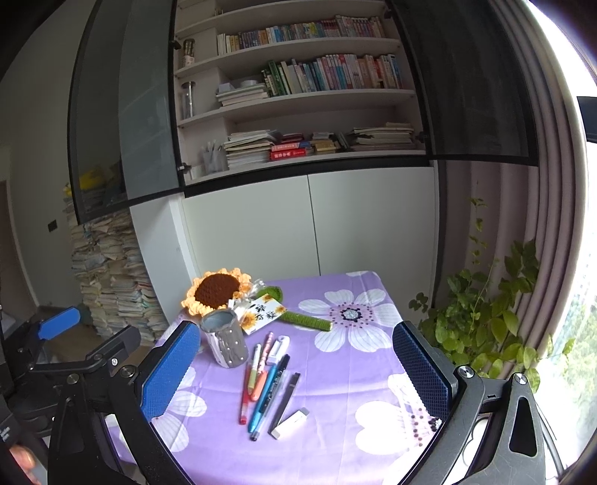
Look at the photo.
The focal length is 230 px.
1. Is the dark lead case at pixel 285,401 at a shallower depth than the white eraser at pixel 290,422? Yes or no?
No.
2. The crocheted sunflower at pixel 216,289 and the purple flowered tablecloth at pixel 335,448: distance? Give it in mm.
472
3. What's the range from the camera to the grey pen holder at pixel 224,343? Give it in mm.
379
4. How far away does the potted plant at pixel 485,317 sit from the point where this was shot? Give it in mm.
479
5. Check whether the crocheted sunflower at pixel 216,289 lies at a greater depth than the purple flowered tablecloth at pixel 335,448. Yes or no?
Yes.
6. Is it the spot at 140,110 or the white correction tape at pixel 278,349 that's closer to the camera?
white correction tape at pixel 278,349
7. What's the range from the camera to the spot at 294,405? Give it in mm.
309
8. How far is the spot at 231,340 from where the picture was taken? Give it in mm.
384
